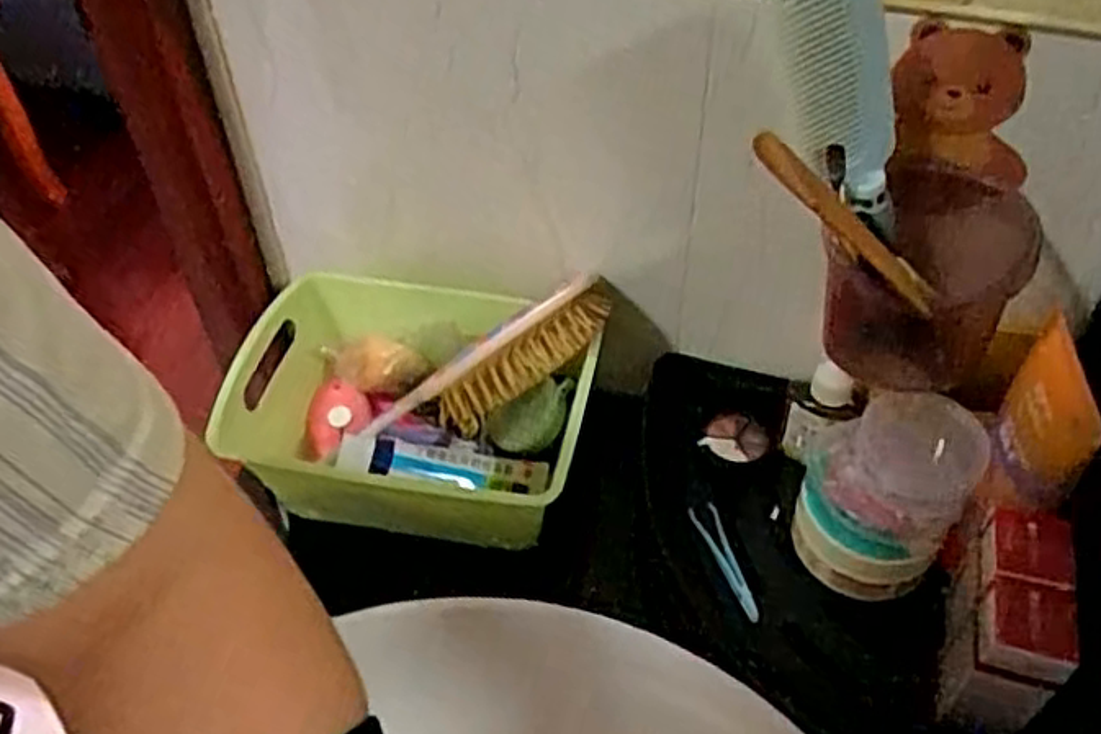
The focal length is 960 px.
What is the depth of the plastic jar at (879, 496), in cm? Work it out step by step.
Opposite edges: (890, 391), (890, 599)
True size parallel to the image plane ~ 10.9 cm
Apparent size = 599 - 391 = 208 px
Depth = focal length * true size / apparent size = 960 * 10.9 / 208 = 50.3 cm
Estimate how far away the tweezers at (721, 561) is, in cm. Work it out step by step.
Opposite edges: (693, 507), (759, 622)
True size parallel to the image plane ~ 7.2 cm
Apparent size = sqrt((759 - 693)**2 + (622 - 507)**2) = 133 px
Depth = focal length * true size / apparent size = 960 * 7.2 / 133 = 52.0 cm
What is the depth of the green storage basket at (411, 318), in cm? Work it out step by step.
Opposite edges: (225, 375), (581, 431)
True size parallel to the image plane ~ 20.5 cm
Apparent size = sqrt((581 - 225)**2 + (431 - 375)**2) = 360 px
Depth = focal length * true size / apparent size = 960 * 20.5 / 360 = 54.7 cm
